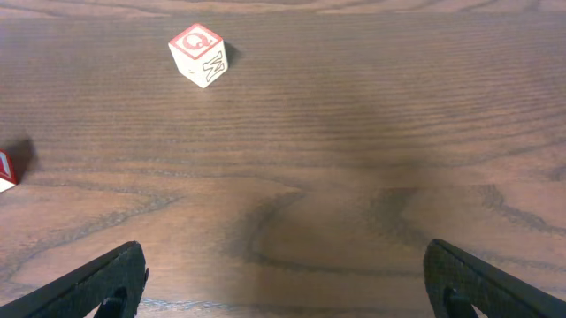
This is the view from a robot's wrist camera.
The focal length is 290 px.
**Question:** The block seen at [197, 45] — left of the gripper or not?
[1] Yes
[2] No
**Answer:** [1] Yes

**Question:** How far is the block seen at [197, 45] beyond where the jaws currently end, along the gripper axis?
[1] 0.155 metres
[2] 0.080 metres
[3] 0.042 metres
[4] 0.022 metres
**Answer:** [1] 0.155 metres

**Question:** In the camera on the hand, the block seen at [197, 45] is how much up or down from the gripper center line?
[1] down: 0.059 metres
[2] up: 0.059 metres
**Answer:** [2] up: 0.059 metres

